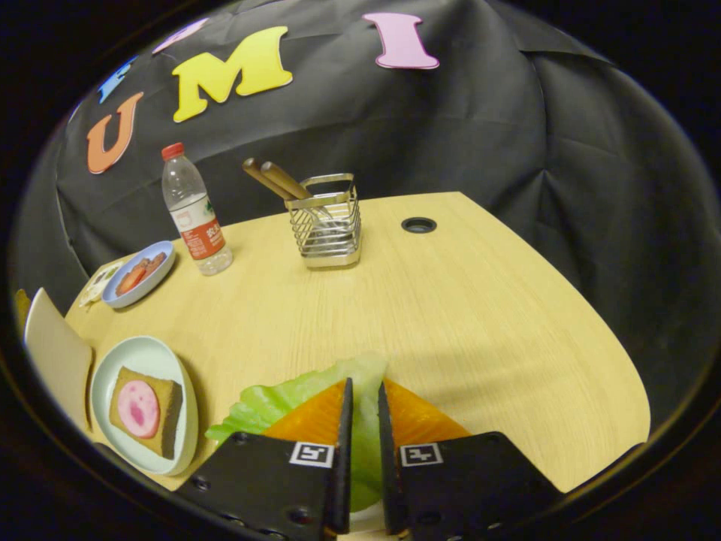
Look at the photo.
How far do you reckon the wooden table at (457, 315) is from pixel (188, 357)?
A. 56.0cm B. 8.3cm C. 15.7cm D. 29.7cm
D
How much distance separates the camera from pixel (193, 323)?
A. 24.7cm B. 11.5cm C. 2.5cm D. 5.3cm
A
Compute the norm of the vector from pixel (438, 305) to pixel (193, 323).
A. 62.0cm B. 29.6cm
B
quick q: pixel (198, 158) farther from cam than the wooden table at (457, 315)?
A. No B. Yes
B
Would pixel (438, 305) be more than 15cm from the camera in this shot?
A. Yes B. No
A
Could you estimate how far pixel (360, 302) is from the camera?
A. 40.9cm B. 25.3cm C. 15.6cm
B
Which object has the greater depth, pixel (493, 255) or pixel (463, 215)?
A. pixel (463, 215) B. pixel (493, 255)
A
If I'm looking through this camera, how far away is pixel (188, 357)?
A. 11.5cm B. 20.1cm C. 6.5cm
B
